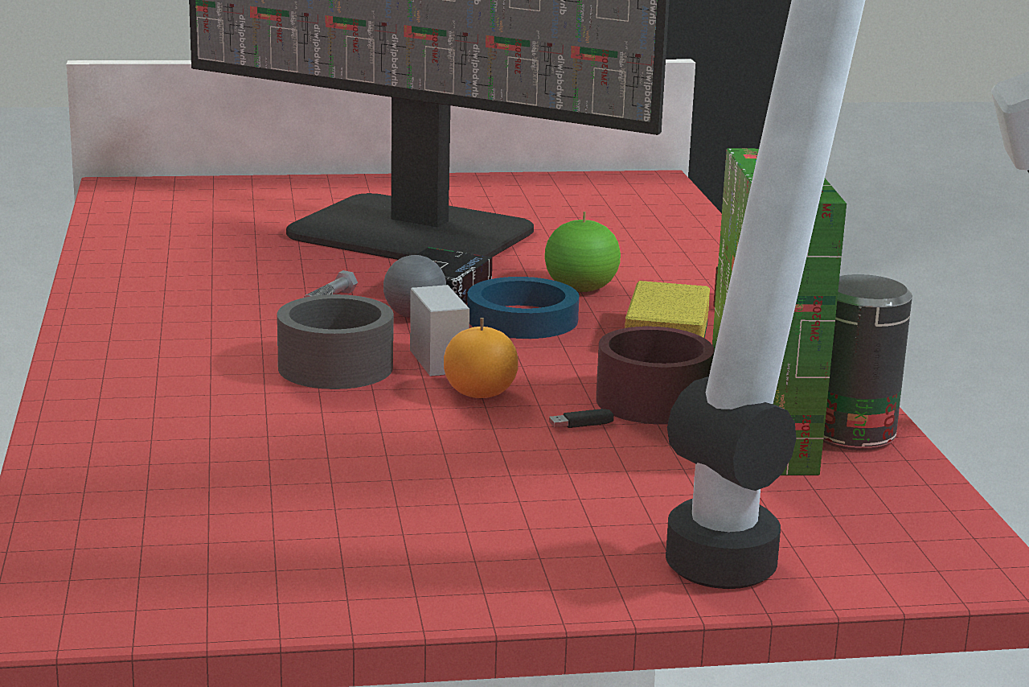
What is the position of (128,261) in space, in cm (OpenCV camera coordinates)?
(-37.7, -8.0, 172.1)

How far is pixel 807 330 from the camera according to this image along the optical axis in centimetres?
125.8

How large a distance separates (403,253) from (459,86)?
0.175 m

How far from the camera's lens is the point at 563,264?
1.642 m

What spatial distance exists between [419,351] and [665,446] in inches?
9.95

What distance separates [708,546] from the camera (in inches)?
44.09

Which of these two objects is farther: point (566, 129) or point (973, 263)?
point (973, 263)

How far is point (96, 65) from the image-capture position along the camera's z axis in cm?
196.8

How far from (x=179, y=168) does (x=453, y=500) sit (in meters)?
0.909

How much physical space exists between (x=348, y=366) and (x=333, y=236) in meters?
0.382

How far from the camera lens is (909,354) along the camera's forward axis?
3957 mm

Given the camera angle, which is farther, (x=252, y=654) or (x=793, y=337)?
(x=793, y=337)

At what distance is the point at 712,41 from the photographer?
3.974m

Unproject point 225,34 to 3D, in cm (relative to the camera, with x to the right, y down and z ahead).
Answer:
(-30.4, -32.5, 185.4)

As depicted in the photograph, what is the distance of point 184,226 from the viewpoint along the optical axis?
1833mm

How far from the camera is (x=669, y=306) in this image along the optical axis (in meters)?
1.533

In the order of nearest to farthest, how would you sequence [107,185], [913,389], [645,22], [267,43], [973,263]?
[645,22], [267,43], [107,185], [913,389], [973,263]
